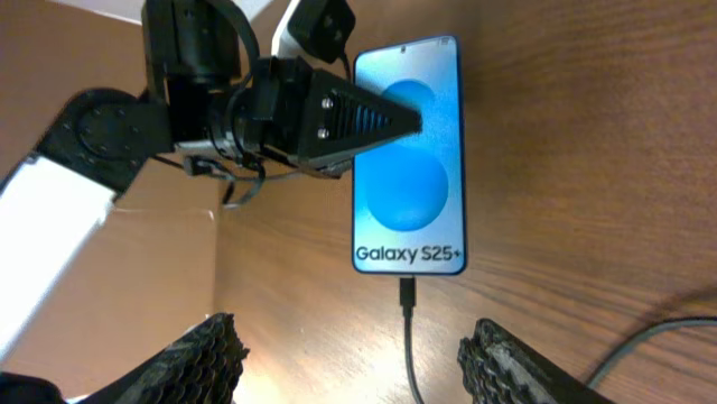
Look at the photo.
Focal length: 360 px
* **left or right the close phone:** Right.
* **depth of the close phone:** 233 millimeters.
